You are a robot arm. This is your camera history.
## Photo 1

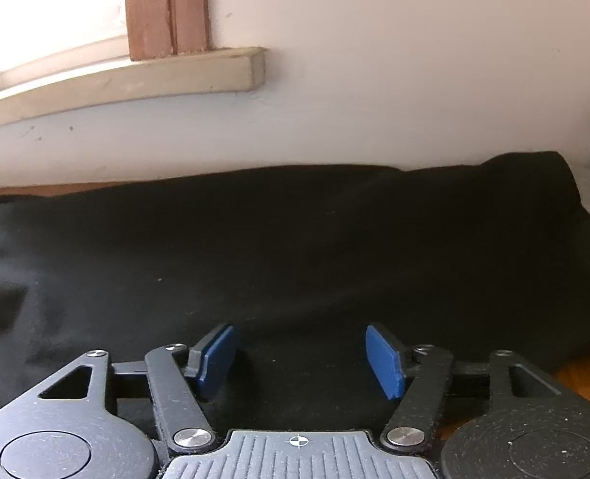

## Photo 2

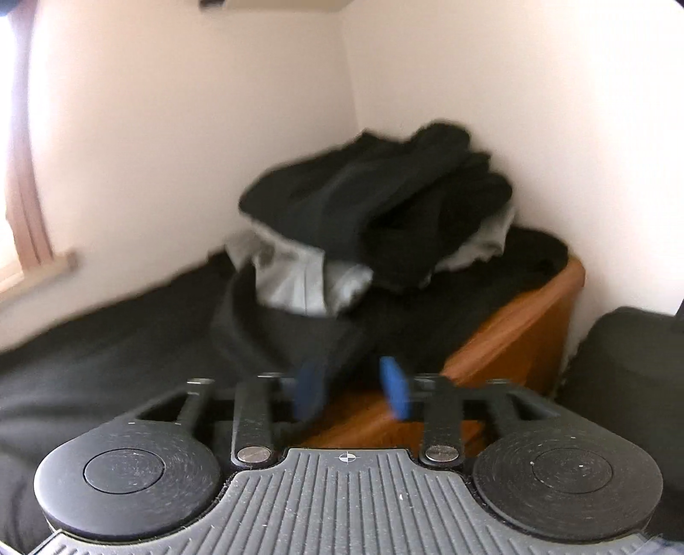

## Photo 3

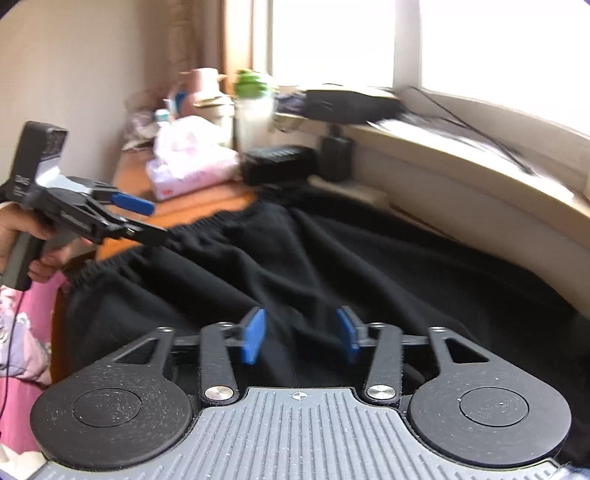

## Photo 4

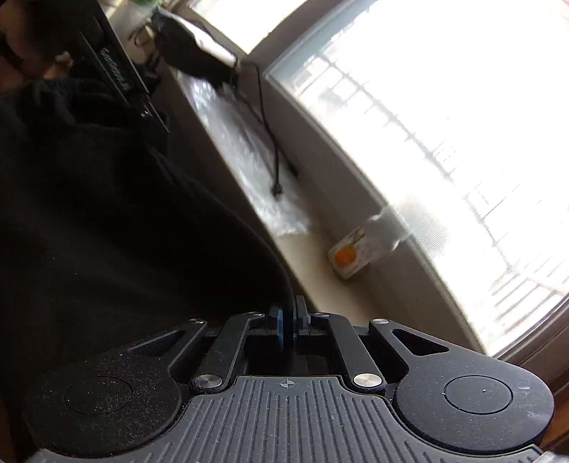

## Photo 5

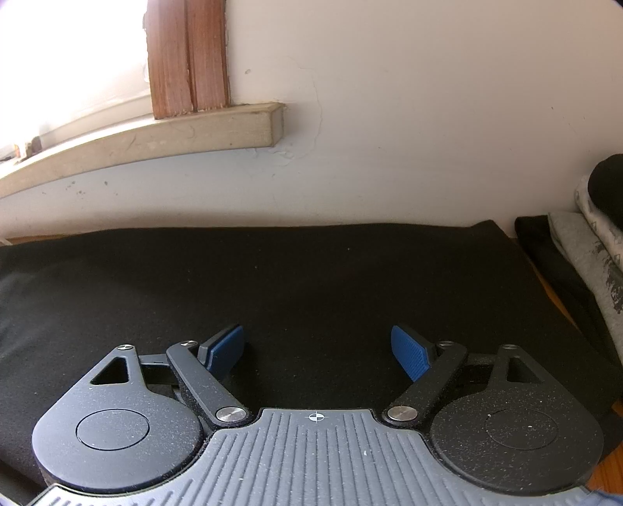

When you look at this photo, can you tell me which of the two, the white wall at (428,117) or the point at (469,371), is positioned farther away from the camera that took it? white wall at (428,117)
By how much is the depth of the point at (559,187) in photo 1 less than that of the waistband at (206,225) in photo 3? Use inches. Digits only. 3.3
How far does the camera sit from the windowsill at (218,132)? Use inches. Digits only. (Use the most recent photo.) 7.0
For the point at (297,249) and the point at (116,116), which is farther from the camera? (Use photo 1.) point at (116,116)
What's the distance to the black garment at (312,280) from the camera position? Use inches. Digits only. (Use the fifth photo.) 7.6
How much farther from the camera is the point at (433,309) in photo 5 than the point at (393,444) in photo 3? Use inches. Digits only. 5.2
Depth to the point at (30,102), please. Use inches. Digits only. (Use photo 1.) 9.2
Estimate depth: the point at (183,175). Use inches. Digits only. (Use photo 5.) 9.2
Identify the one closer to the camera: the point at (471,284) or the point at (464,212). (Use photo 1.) point at (471,284)
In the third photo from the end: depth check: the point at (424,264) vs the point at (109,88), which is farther point at (109,88)
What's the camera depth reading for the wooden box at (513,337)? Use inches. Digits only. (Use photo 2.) 8.5
